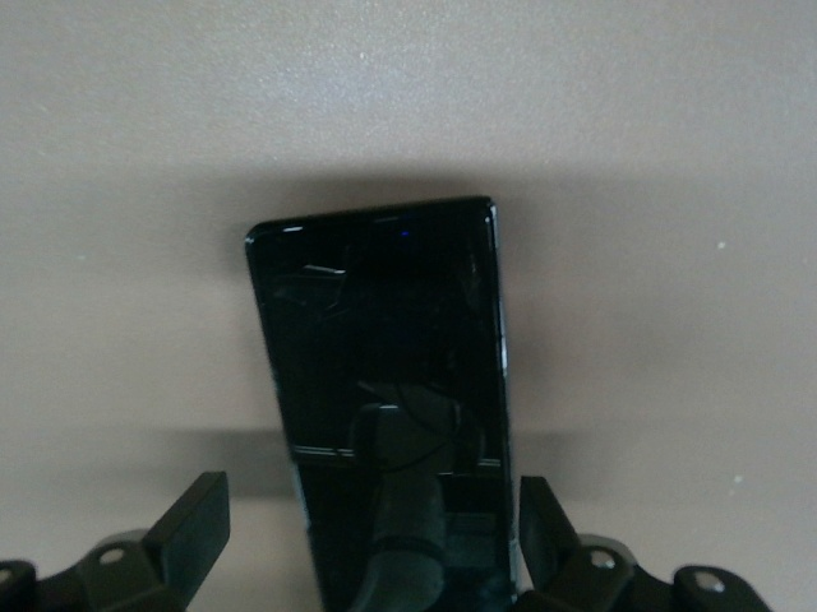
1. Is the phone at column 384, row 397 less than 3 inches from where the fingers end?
Yes
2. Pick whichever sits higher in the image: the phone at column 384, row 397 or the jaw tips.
The phone at column 384, row 397
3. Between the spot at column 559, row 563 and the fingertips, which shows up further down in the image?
The spot at column 559, row 563
